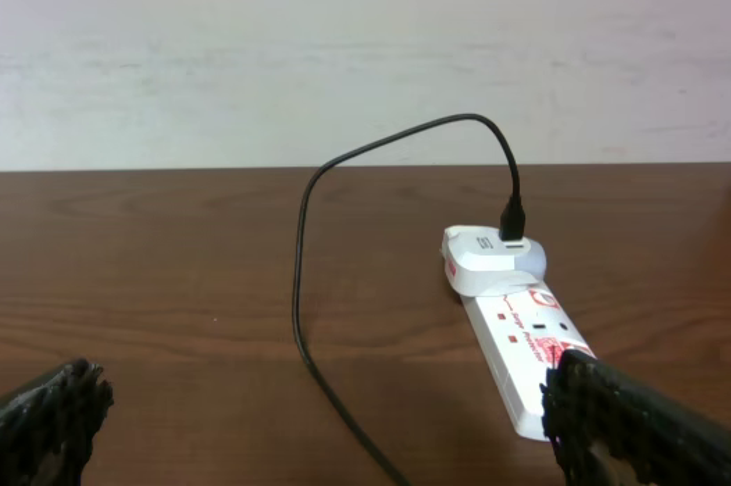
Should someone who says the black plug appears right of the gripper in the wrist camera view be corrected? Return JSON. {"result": "no"}
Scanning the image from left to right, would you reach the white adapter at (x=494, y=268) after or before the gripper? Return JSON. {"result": "after"}
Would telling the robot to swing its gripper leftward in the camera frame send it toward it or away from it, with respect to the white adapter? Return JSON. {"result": "away from it"}
